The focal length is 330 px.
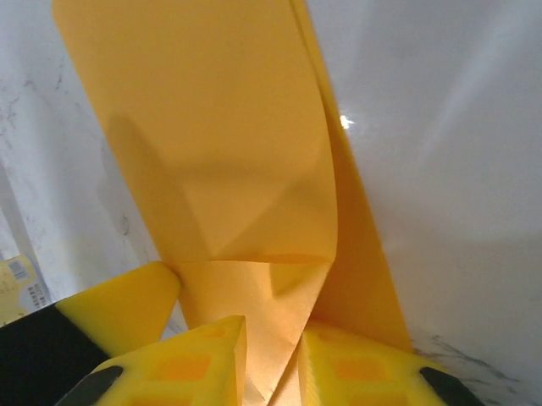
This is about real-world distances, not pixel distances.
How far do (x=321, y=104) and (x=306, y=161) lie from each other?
0.51 inches

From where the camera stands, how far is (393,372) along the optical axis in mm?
63

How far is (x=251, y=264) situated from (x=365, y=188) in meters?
0.045

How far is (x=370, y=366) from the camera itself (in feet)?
0.223

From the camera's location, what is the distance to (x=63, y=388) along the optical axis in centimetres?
9.4

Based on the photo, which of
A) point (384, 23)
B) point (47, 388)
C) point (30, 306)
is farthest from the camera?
point (30, 306)

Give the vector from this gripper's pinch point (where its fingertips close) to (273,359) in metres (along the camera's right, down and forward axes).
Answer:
(0.000, 0.013, 0.014)

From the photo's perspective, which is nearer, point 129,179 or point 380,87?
point 380,87

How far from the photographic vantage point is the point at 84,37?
121 mm

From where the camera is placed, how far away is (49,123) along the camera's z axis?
0.175 meters

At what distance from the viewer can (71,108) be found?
0.150 metres

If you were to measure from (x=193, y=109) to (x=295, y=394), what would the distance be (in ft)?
0.311

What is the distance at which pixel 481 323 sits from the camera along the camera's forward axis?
61 mm

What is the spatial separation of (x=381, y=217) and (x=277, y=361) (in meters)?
0.064

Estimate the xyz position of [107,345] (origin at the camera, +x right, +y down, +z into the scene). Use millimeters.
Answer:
(-50, 43, 101)

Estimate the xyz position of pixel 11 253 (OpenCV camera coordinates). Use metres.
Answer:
(-0.330, 0.061, 0.420)

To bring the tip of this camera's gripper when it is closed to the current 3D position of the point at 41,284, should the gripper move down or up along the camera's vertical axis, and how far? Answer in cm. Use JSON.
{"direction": "down", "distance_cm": 4.4}

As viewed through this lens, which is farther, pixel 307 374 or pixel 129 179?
pixel 129 179

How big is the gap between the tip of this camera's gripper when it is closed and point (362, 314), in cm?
2.7

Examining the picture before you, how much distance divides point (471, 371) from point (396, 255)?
27 millimetres

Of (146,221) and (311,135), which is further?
(146,221)

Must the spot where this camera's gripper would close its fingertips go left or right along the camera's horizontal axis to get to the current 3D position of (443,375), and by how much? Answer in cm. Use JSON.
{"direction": "right", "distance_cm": 3.2}

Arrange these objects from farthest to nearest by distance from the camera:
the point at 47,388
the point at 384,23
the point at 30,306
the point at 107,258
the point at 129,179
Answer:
1. the point at 30,306
2. the point at 107,258
3. the point at 129,179
4. the point at 47,388
5. the point at 384,23

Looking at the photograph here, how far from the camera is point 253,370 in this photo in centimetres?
11.8

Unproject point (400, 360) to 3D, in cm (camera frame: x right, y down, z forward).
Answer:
(2.6, 3.1, 6.7)

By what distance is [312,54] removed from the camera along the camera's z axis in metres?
0.065

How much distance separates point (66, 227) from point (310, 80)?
211 mm
